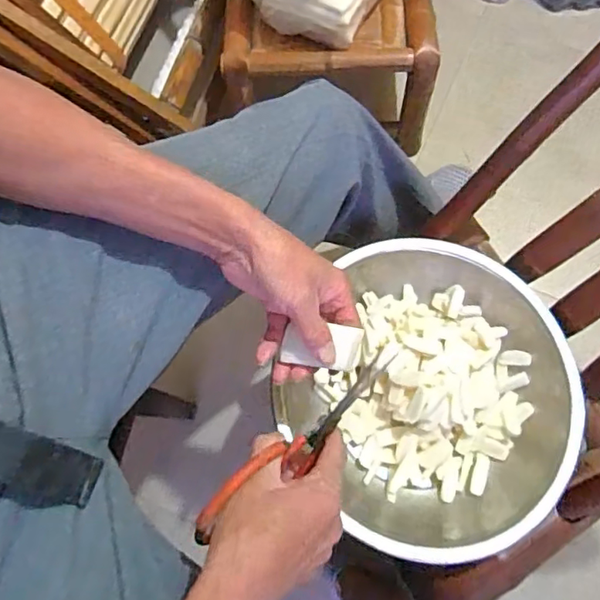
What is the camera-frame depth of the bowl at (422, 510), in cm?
64.7
